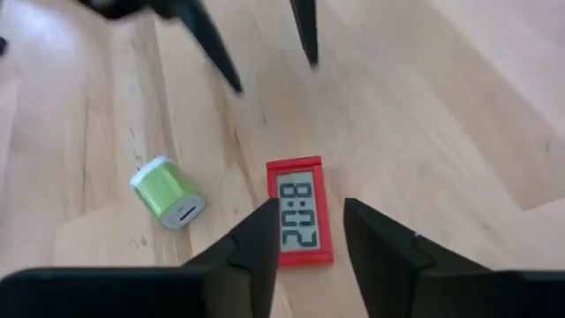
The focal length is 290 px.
So is point (121, 207) further from the camera than 38 cm, would you say?
No
Please tell me whether point (511, 84) or point (541, 230) is farther from the camera.
Point (511, 84)
Measure the straight-line distance from point (312, 178) to point (541, 230).
Around 12.8 cm
Guess how far point (312, 178) is from the lens.
Around 17.4 cm
